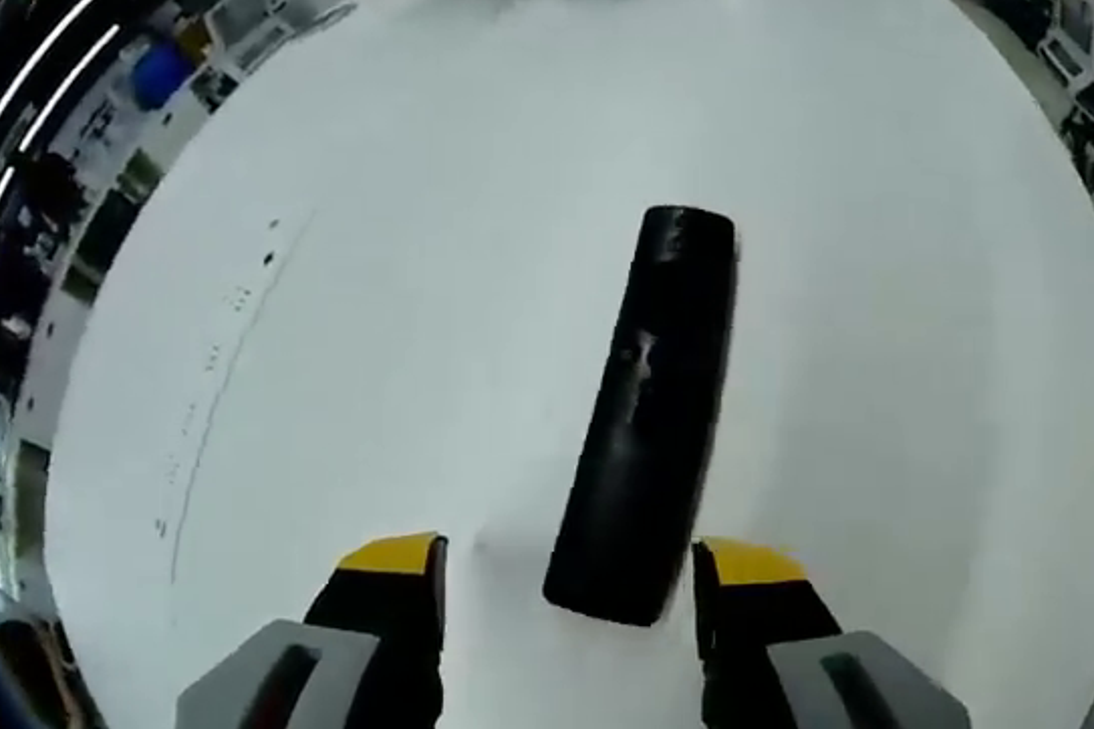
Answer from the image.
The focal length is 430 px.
Q: Edge to edge, how wide is the long black remote control, in cm? Return JSON.
A: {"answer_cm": 4.1}
Q: Tell me the distance from the viewpoint to the long black remote control. In cm, please. Return JSON.
A: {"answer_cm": 13.5}
Q: Not the pixel distance, the real one: how far is the white table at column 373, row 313 from the long black remote control at column 645, row 409, in cm? Return JSON.
A: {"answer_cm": 13.6}
